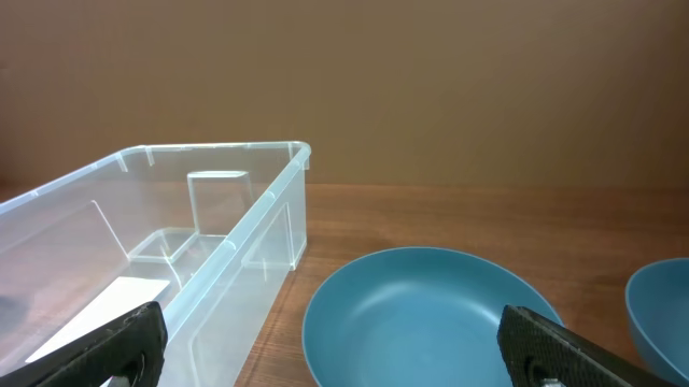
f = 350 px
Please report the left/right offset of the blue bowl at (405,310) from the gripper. 2.5 inches right
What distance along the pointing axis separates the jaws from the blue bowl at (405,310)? about 7.8 inches
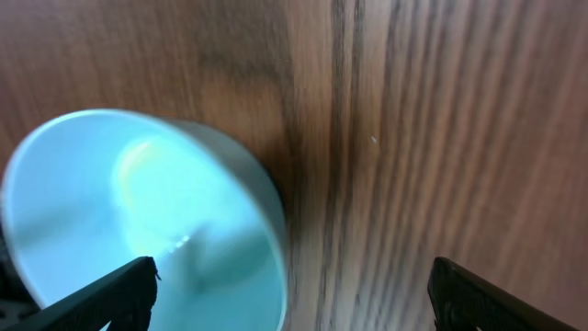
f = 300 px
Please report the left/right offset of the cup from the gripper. 3.3 inches left
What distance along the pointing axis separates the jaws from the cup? about 2.5 inches
